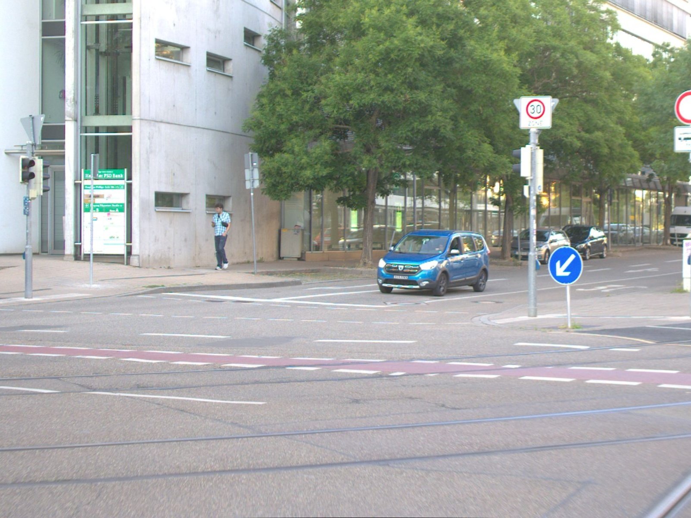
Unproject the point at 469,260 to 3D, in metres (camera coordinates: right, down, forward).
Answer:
(3.22, 0.02, 38.33)

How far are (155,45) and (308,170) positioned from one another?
19.8ft

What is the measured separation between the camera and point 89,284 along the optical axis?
1479 inches

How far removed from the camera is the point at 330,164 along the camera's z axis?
145ft

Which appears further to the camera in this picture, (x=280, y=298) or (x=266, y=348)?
(x=280, y=298)

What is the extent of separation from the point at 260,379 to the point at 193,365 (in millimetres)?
2007

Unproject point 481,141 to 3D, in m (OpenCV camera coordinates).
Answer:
(4.15, -3.58, 45.21)

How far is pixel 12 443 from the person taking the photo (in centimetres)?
1127

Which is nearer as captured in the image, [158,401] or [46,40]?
[158,401]

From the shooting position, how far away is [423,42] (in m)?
42.0

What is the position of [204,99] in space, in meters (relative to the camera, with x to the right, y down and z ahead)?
(-4.19, -4.70, 43.94)

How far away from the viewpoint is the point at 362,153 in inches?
2101

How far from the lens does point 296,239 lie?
174 ft

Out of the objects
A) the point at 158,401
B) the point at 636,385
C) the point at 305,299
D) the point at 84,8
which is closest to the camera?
the point at 158,401

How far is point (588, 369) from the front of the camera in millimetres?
17644

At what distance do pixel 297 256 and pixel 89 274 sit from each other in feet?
48.2

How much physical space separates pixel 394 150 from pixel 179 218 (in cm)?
679

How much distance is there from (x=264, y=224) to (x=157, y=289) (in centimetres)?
1208

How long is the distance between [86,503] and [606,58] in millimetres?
54213

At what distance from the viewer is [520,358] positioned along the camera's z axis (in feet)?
63.7

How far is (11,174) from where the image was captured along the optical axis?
43821 mm

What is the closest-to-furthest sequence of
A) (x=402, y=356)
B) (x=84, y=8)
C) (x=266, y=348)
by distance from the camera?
1. (x=402, y=356)
2. (x=266, y=348)
3. (x=84, y=8)

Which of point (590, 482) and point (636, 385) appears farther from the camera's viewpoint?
point (636, 385)
